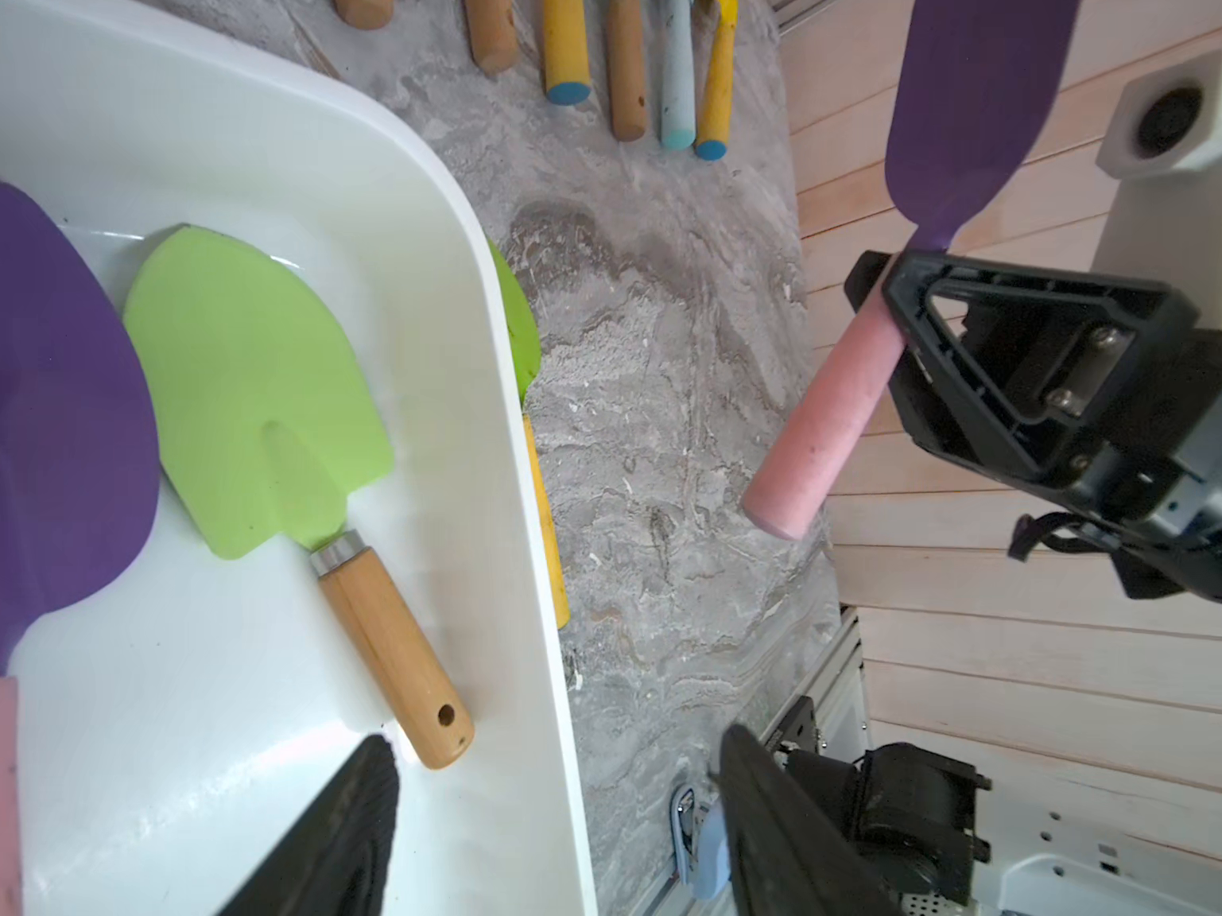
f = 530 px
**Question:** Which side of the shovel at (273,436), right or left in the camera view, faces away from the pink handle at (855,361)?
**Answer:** left

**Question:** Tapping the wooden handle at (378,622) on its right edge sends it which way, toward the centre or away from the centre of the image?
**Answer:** away from the centre

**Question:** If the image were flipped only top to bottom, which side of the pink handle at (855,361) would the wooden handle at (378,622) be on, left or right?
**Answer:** left

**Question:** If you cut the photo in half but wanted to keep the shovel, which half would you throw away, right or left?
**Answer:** right

